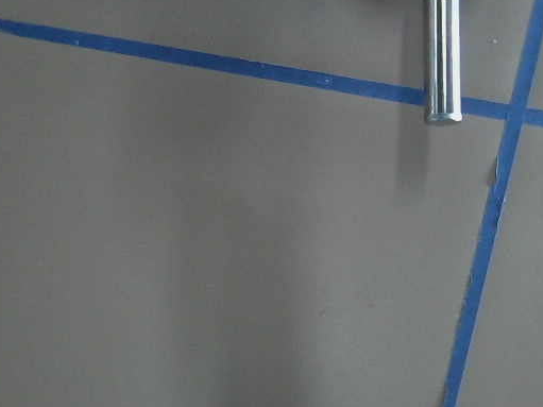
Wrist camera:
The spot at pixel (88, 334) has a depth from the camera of 35 cm.
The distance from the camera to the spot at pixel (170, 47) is 32 cm.
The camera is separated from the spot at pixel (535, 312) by 31 cm.
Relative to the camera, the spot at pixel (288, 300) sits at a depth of 33 cm.
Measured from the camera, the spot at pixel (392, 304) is 32 cm away.
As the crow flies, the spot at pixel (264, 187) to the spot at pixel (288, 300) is 8 cm.
